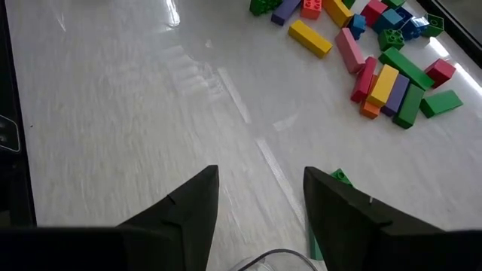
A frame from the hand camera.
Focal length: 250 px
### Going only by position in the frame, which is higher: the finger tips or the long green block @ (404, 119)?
The long green block @ (404, 119)

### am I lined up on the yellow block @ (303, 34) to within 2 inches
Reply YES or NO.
NO

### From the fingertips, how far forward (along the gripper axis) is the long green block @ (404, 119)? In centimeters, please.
Approx. 24.6 centimeters

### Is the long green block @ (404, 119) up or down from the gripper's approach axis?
Down

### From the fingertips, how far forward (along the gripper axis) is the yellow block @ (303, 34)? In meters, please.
Approx. 0.341 meters

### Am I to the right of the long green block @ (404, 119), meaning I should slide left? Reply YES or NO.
NO

